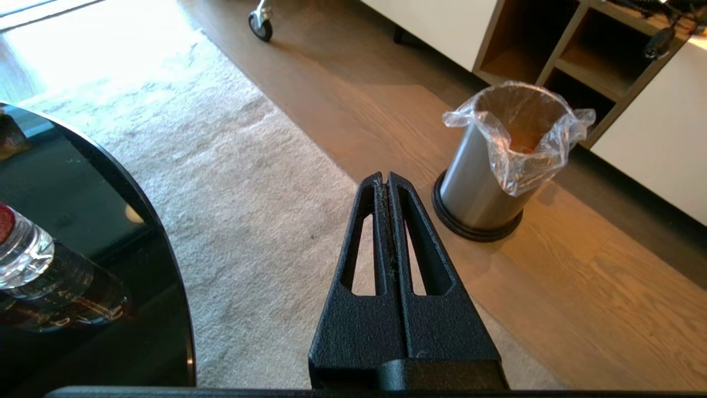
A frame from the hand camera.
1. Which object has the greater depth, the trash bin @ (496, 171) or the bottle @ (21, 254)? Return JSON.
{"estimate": "trash bin"}
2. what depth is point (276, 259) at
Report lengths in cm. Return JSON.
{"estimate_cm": 84.8}
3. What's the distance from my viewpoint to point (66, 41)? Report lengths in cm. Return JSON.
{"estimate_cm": 127.8}
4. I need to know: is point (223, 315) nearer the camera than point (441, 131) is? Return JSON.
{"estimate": true}
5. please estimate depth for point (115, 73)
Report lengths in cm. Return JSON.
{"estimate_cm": 119.2}
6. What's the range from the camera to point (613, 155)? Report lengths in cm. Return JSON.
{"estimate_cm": 86.5}
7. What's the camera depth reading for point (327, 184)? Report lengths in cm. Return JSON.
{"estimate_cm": 96.6}
